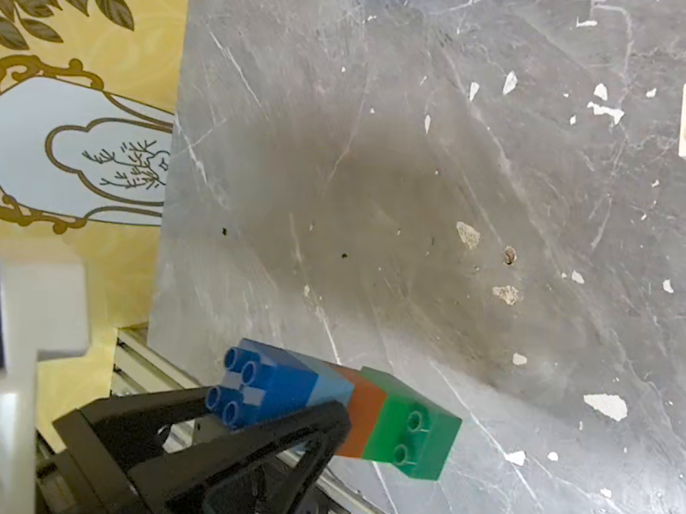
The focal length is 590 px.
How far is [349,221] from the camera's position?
1.549 ft

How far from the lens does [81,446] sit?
21.5cm

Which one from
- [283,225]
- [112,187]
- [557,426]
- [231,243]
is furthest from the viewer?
[112,187]

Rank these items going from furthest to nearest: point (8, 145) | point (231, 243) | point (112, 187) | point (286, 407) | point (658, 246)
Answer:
point (112, 187)
point (8, 145)
point (231, 243)
point (658, 246)
point (286, 407)

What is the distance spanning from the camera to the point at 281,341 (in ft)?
1.753

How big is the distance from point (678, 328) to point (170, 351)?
0.546 m

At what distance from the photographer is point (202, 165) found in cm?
65.9

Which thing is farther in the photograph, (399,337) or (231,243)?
(231,243)

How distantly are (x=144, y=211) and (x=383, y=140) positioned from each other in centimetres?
40.0

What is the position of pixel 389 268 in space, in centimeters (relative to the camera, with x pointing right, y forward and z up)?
(3.6, 43.2, -0.7)

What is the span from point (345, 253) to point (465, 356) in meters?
0.139

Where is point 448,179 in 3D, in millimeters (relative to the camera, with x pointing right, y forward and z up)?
(70, 391, 47)

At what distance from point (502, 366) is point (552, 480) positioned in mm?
69

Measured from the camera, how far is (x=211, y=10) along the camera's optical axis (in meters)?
0.664

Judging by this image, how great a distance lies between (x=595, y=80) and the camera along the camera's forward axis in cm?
30.8

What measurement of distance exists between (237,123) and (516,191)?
13.03 inches

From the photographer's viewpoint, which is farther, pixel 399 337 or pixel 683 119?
pixel 399 337

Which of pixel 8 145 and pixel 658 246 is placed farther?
pixel 8 145

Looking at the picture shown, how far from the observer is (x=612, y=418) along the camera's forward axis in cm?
28.1

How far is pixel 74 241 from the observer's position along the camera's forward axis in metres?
0.748

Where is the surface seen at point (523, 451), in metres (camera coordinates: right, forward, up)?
(0.102, 0.325, -0.105)

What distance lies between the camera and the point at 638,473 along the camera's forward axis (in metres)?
0.266

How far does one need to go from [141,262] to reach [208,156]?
0.604 ft
